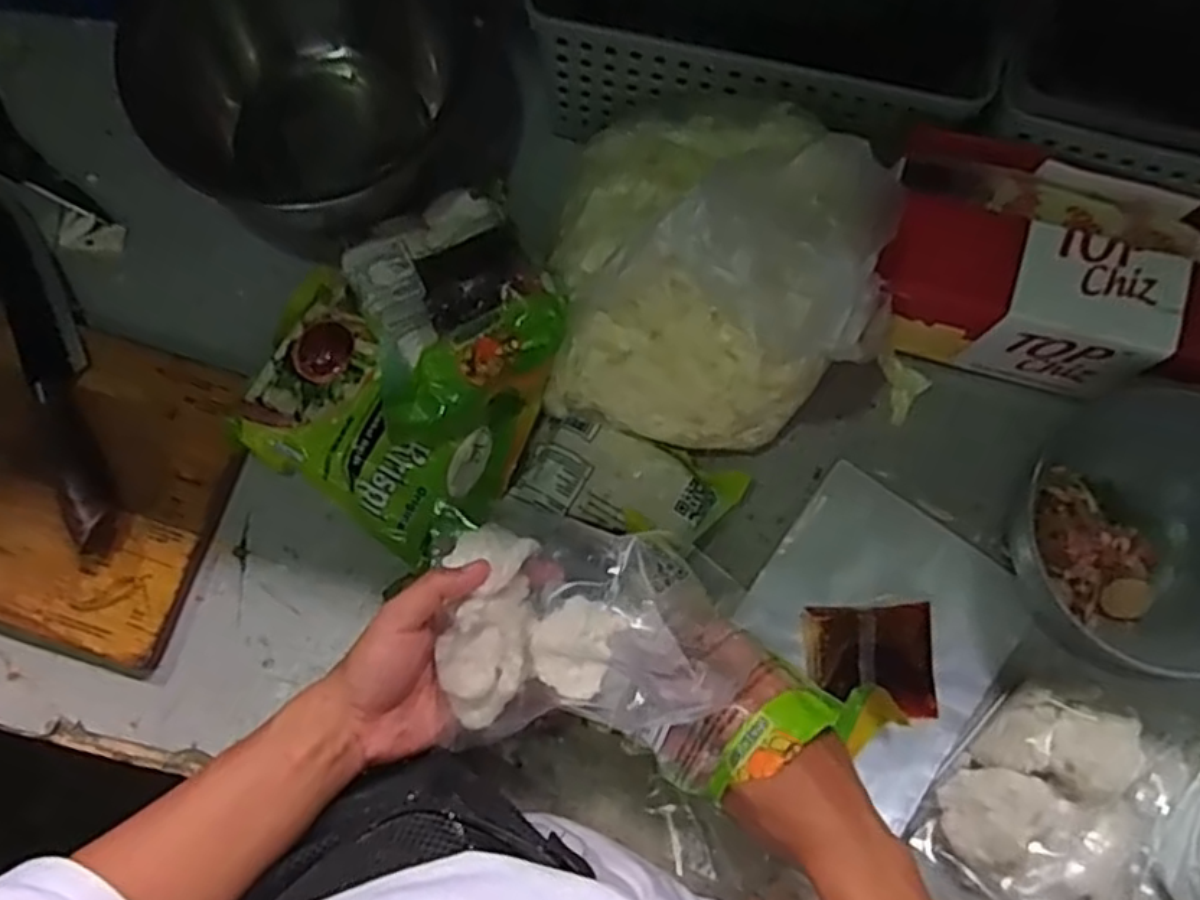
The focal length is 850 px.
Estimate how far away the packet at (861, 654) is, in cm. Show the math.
Edges: (804, 660), (933, 660)
Actual span ≈ 7.9 cm
Apparent span = 933 - 804 = 129 px
Depth = focal length · actual span / apparent span = 850 · 7.9 / 129 = 52.1 cm
